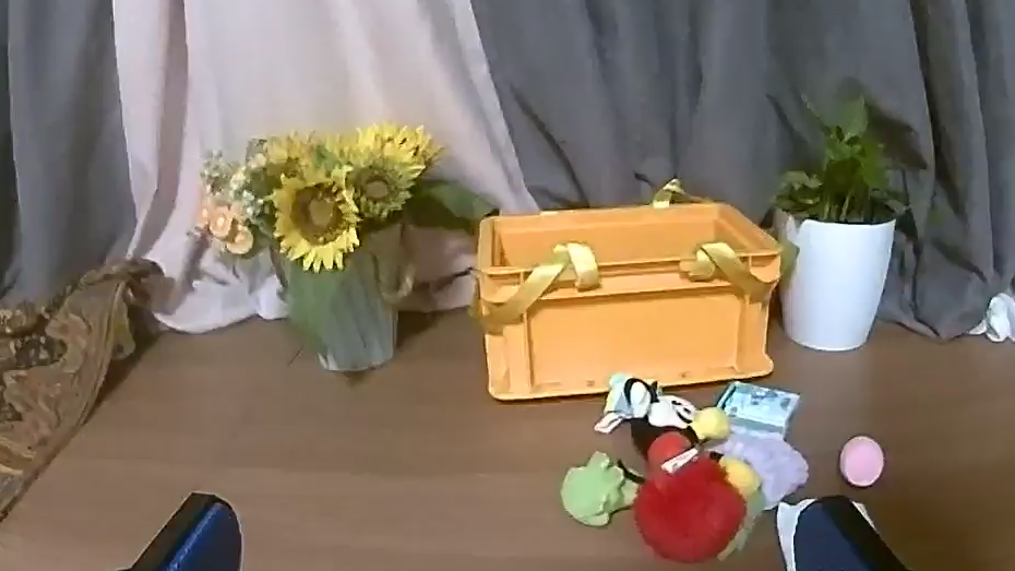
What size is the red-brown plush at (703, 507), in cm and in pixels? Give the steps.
Physical size ≈ 7.3 cm
Edges: (639, 532), (739, 495)
Size in pixels = √((739 - 639)² + (532 - 495)²) = 107 px
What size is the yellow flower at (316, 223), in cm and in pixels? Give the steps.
Physical size ≈ 9.8 cm
Edges: (314, 166), (319, 269)
Size in pixels = √((319 - 314)² + (269 - 166)²) = 103 px
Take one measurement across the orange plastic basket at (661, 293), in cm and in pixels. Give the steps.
Physical size ≈ 28.3 cm
Edges: (474, 310), (772, 288)
Size in pixels = √((772 - 474)² + (310 - 288)²) = 299 px
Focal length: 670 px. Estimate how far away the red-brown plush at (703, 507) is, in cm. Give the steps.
Distance from the camera = focal length · physical size / size in pixels = 670 · 7.3 / 107 = 45.7 cm
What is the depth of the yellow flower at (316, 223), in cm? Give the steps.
Distance from the camera = focal length · physical size / size in pixels = 670 · 9.8 / 103 = 63.7 cm
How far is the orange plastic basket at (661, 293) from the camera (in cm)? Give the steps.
Distance from the camera = focal length · physical size / size in pixels = 670 · 28.3 / 299 = 63.4 cm
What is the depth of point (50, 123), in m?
0.736
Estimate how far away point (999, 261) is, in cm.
63.9
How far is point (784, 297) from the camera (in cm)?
72.6
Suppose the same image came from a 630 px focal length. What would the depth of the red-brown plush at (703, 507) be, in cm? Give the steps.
Distance from the camera = focal length · physical size / size in pixels = 630 · 7.3 / 107 = 43.0 cm
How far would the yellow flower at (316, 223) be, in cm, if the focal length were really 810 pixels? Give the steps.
Distance from the camera = focal length · physical size / size in pixels = 810 · 9.8 / 103 = 77.1 cm
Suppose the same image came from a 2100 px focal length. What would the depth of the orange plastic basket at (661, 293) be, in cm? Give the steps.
Distance from the camera = focal length · physical size / size in pixels = 2100 · 28.3 / 299 = 198.8 cm
